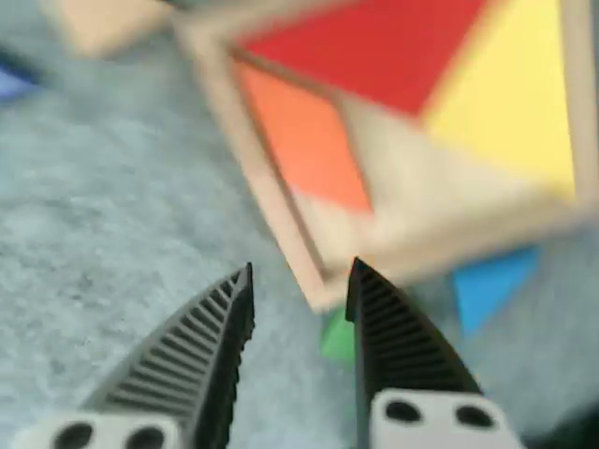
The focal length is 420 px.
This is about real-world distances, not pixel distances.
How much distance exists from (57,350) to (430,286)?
0.18 metres

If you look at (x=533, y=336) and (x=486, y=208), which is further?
(x=533, y=336)

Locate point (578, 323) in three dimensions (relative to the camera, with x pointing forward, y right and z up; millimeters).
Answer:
(204, 135, -47)

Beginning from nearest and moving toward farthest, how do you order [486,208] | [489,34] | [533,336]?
[489,34], [486,208], [533,336]

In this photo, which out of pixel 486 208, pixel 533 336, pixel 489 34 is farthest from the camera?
pixel 533 336

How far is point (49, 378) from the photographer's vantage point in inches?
8.42

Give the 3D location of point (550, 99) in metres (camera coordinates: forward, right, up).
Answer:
(0.149, 0.089, 0.044)

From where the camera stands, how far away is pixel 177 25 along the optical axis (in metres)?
0.14

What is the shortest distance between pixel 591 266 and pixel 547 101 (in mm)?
85

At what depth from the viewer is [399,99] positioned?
14.8 centimetres

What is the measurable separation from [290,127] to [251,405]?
0.495 feet

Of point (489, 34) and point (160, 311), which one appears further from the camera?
point (160, 311)

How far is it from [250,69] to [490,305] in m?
0.14

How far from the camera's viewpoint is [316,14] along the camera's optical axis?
0.13m

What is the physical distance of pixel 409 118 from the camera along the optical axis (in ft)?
0.50

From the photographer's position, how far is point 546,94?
5.82 inches

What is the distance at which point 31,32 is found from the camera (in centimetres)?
14.1

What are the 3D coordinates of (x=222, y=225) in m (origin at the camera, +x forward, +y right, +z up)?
(0.175, -0.031, 0.000)

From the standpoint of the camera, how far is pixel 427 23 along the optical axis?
0.14 metres

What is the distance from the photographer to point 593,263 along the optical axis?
0.19 m

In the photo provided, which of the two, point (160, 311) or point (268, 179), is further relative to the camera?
point (160, 311)

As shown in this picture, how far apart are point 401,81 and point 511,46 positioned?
36 millimetres

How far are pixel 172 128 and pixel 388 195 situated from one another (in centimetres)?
8.6
